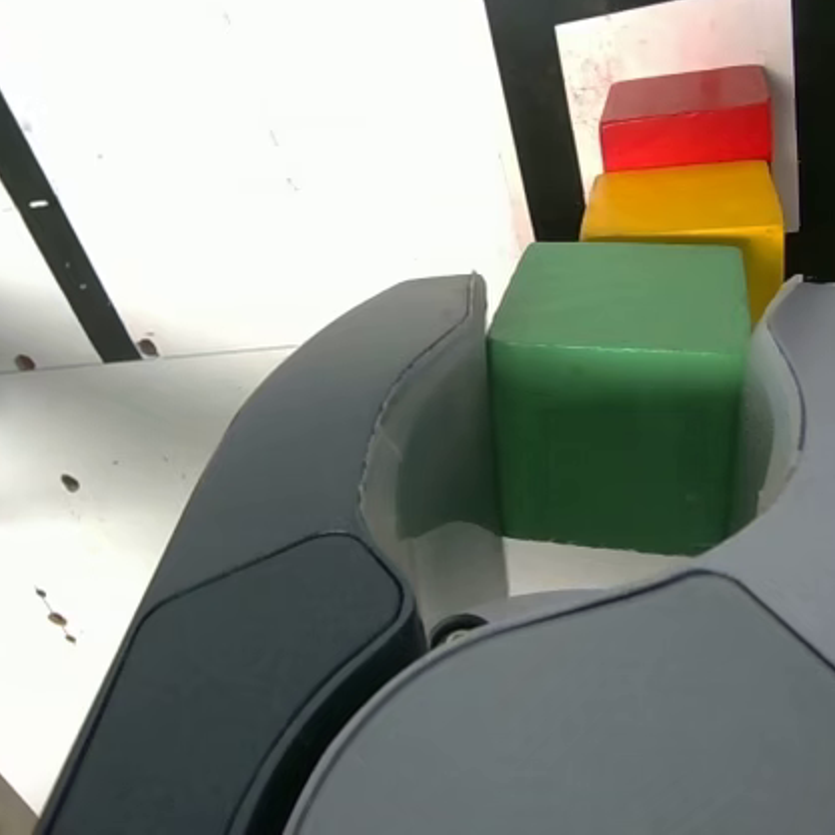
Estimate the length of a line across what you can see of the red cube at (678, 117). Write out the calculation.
Real span ~ 4.0 cm
Endpoints: (598, 122), (772, 113)
Apparent span = sqrt((772 - 598)**2 + (122 - 113)**2) = 174 px
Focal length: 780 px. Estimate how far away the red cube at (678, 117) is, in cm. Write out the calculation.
Distance = focal length * real span / apparent span = 780 * 4.0 / 174 = 17.9 cm
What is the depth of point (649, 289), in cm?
12.6
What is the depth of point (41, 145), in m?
0.270
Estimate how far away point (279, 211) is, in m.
0.264
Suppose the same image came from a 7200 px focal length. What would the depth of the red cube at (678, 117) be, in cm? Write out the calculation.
Distance = focal length * real span / apparent span = 7200 * 4.0 / 174 = 165.5 cm
